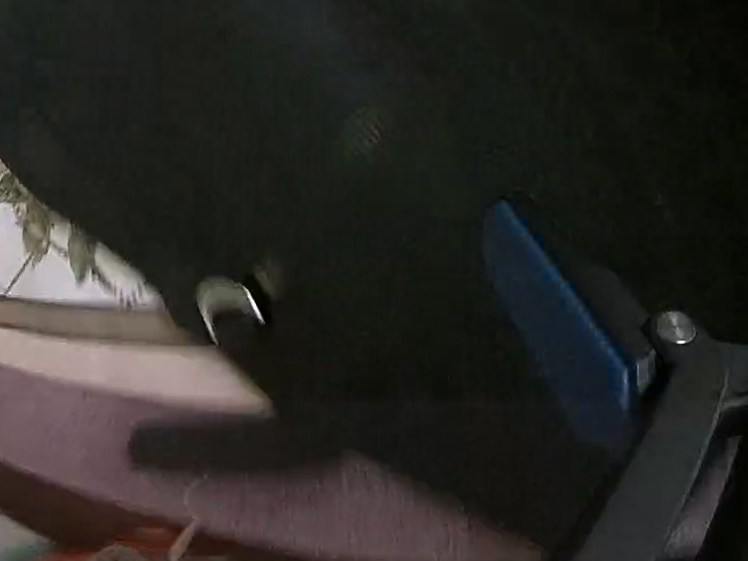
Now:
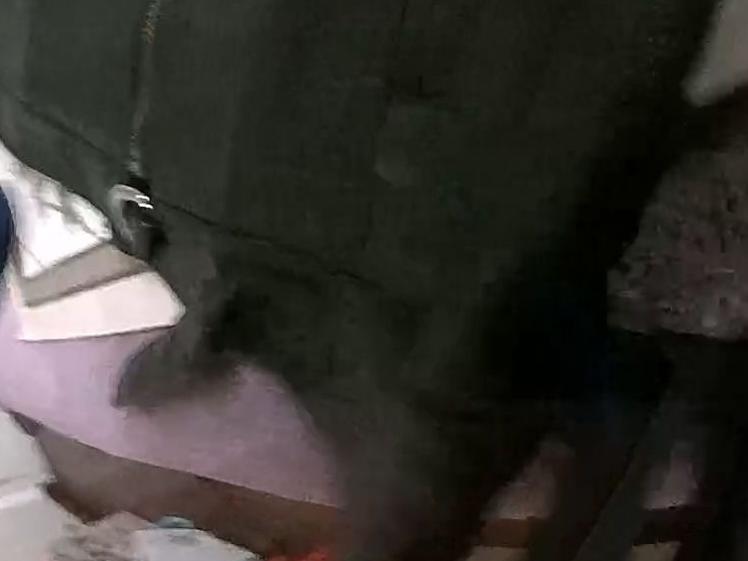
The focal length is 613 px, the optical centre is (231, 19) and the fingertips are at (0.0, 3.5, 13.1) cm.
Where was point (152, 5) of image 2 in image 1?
[332, 145]
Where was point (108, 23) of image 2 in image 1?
[261, 133]
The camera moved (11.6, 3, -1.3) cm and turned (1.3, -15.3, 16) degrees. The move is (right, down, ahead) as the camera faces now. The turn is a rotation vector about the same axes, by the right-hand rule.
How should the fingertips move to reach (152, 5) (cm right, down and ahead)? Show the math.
In image 1: (332, 145)
Lens distortion: small
Without the rotation = (332, 145) rotated by (-1.3, 15.3, -16) degrees = (549, 112)
Parallax in x = 549 - 152 = 397 px
Pixels from centre = 549 - 231 = 318 px
Depth = (focal length * move right - pixels from centre * move ahead) / parallax = (613 * 11.6 - 318 * (-1.3)) / 397 = (7110.8 - (-413.4)) / 397 = 7524.2 / 397 = 19.0 cm
Right of the camera = (x - centre x) * depth / focal length = (152 - 231) * 19.0 / 613 = -2.4 cm
Down from the camera = (y - centre y) * depth / focal length = (5 - 19) * 19.0 / 613 = -0.4 cm
Offset = (right, down, depth) - fingertips = (-2.4, -0.4, 19.0) - (0.0, 3.5, 13.1) = (-2.4, -3.9, 5.9) cm
Is that point where the fingertips would close? no
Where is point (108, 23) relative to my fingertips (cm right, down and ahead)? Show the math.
In image 1: (261, 133)
Lens distortion: small
Without the rotation = (261, 133) rotated by (-1.3, 15.3, -16) degrees = (465, 117)
Parallax in x = 465 - 108 = 357 px
Pixels from centre = 465 - 231 = 234 px
Depth = (focal length * move right - pixels from centre * move ahead) / parallax = (613 * 11.6 - 234 * (-1.3)) / 357 = (7110.8 - (-304.2)) / 357 = 7415 / 357 = 20.8 cm
Right of the camera = (x - centre x) * depth / focal length = (108 - 231) * 20.8 / 613 = -4.2 cm
Down from the camera = (y - centre y) * depth / focal length = (23 - 19) * 20.8 / 613 = 0.1 cm
Offset = (right, down, depth) - fingertips = (-4.2, 0.1, 20.8) - (0.0, 3.5, 13.1) = (-4.2, -3.4, 7.7) cm
Is that point where the fingertips would close? no
